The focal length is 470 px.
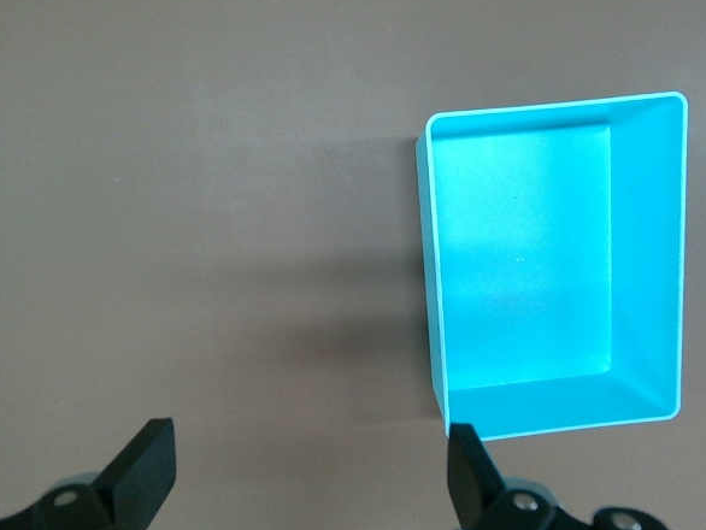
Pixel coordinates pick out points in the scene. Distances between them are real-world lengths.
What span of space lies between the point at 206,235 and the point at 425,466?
384mm

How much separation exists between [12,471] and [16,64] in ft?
1.530

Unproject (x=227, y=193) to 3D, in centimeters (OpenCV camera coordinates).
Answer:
(-13.9, -7.9, 51.1)

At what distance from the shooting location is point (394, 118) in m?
0.508

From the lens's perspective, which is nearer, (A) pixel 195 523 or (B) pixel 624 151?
(B) pixel 624 151

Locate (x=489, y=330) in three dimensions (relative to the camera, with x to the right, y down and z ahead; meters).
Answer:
(0.161, 0.078, 0.553)

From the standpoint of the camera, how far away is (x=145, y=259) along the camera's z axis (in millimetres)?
517

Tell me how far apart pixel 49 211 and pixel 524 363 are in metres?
0.570

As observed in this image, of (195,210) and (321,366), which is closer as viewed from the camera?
(195,210)

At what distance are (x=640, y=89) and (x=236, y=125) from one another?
44.7 cm

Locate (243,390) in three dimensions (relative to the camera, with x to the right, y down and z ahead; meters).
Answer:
(-0.129, 0.148, 0.547)

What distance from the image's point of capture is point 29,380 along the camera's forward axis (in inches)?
20.92

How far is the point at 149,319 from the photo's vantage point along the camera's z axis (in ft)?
1.732

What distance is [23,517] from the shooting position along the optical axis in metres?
0.104

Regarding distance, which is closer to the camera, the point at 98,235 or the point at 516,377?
the point at 98,235

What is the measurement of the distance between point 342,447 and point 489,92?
445 millimetres

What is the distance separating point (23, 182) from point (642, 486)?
82.4cm

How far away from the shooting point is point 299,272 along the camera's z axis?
0.529 m

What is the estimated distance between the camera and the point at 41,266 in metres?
0.512

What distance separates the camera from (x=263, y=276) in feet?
1.729

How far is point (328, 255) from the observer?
52.8cm
